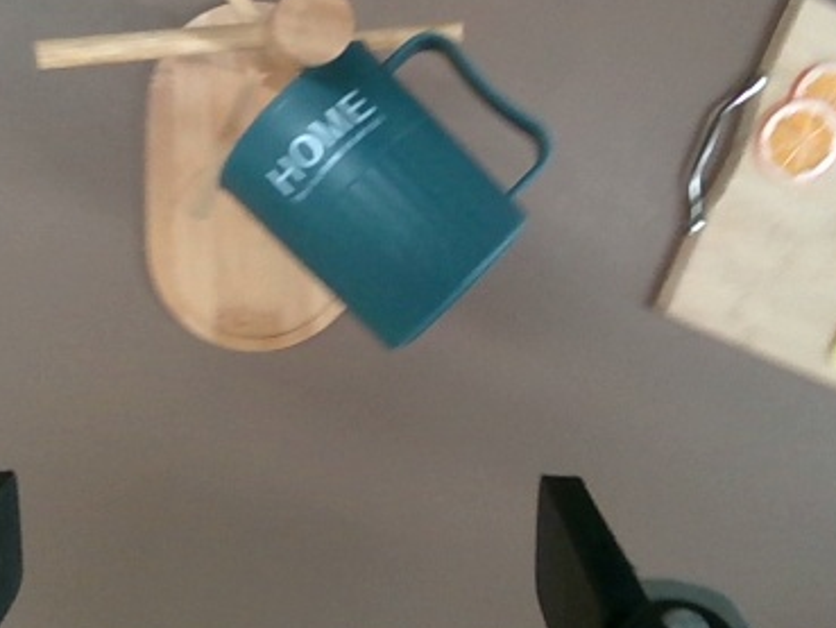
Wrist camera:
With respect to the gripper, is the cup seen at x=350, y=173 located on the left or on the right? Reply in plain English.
Easy: right.

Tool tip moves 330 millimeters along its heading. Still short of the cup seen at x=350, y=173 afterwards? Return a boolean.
False

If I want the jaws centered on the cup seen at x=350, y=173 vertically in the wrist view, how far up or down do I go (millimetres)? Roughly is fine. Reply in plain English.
57 millimeters up relative to the gripper axis.

